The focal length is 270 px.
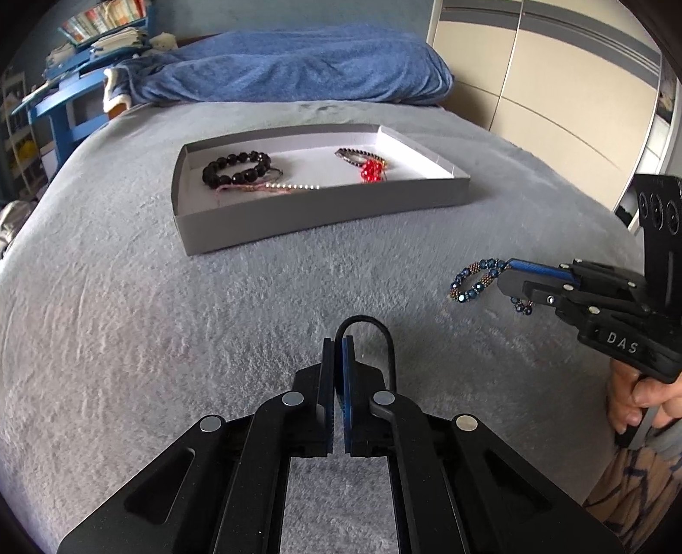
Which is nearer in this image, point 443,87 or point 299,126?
point 299,126

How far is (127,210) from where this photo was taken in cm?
20.9

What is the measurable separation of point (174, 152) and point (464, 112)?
1.767 m

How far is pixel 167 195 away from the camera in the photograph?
23.4cm

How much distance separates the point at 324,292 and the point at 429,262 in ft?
0.292

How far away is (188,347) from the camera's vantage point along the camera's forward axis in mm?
126

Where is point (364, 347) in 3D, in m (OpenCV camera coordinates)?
(0.013, 0.039, 0.142)

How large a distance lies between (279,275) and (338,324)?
0.053 m

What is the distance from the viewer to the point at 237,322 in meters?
0.143

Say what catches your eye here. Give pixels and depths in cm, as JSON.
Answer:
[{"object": "flat grey tray", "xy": [322, 212], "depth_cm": 20.3}, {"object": "fuzzy grey blanket", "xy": [124, 320], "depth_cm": 12.8}]

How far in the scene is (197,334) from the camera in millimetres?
133

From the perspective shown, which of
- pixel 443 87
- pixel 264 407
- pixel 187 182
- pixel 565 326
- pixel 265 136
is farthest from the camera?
pixel 443 87

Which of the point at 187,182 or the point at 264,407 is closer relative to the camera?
the point at 264,407

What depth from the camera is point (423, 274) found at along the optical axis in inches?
7.43

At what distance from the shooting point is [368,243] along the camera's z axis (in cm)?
20.7

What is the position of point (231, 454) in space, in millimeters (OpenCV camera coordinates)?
(-32, 51, 60)

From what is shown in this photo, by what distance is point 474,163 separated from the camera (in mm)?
433

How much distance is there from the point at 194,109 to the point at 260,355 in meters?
0.813
